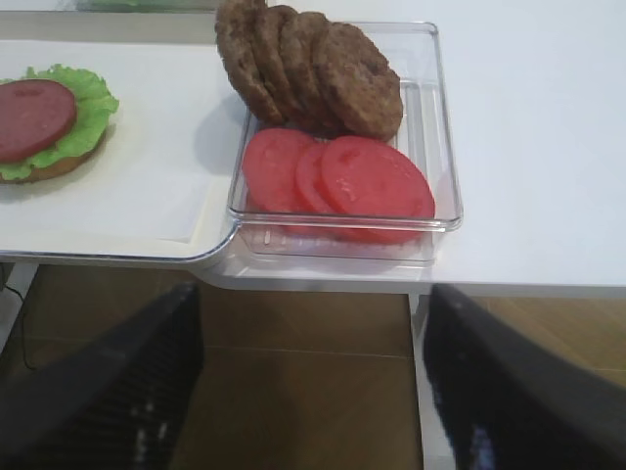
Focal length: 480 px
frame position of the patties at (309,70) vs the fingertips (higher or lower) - higher
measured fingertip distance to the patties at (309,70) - 23.2 cm
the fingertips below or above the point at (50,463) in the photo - above
